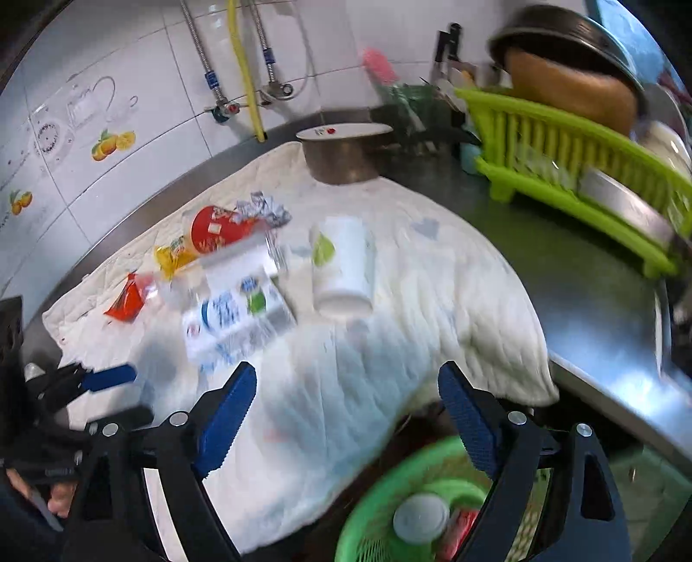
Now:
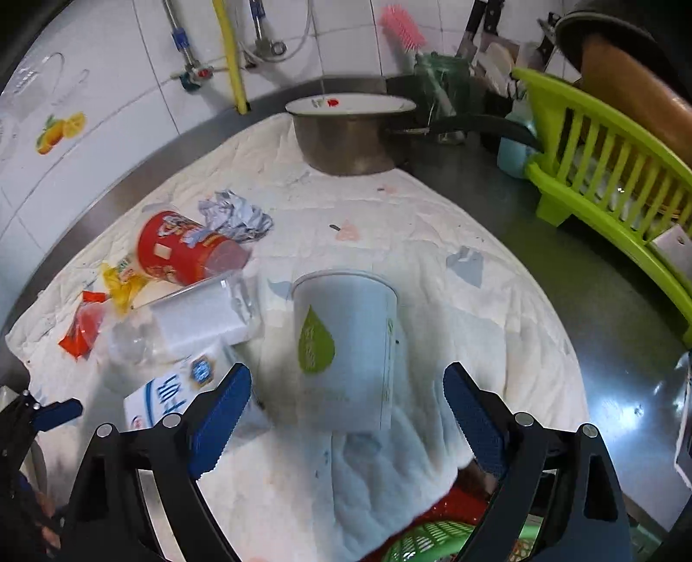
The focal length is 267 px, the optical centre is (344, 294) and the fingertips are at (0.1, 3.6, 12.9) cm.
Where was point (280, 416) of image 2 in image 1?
[300, 320]
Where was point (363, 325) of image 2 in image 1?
[350, 240]
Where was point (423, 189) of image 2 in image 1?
[399, 188]
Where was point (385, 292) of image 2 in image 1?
[364, 226]
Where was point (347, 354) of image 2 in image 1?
[341, 253]
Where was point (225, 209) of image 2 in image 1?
[258, 203]
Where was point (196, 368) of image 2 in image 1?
[244, 284]
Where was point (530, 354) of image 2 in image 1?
[473, 272]
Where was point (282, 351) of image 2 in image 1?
[302, 285]
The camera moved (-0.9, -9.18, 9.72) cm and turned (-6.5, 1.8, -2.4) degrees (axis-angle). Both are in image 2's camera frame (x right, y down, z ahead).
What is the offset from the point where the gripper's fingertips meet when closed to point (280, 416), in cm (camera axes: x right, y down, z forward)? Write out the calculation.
In image 1: (300, 320)
Lens distortion: too large to triangulate
Estimated depth ≈ 16.8 cm
Right of the camera ≈ -4.5 cm
Down from the camera ≈ 8.6 cm
From the fingertips = (right, down, depth) − fingertips = (-4.5, 8.6, 16.8) − (0.1, 3.6, 12.9) = (-4.6, 5.0, 3.9) cm
Between the fingers? no
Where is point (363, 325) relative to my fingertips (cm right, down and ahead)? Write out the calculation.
In image 1: (350, 240)
Lens distortion: small
Corrected for the turn = (350, 240) rotated by (6.5, -1.8, 2.4) degrees = (345, 208)
Disparity in y = 208 − 325 = -117 px
Pixels from centre = 208 − 294 = -86 px
Depth = (focal length × move down − pixels from centre × move ahead) / disparity = (267 × (-9.18) − (-86) × 9.72) / (-117) = (-2451.06 − (-835.92)) / (-117) = -1615.14 / (-117) = 13.8 cm
Right of the camera = (x − centre x) × depth / focal length = (363 − 344) × 13.8 / 267 = 1.0 cm
Down from the camera = (y − centre y) × depth / focal length = (325 − 294) × 13.8 / 267 = 1.6 cm
From the fingertips = (right, down, depth) − fingertips = (1.0, 1.6, 13.8) − (0.1, 3.6, 12.9) = (0.9, -2.0, 0.9) cm
Between the fingers? maybe
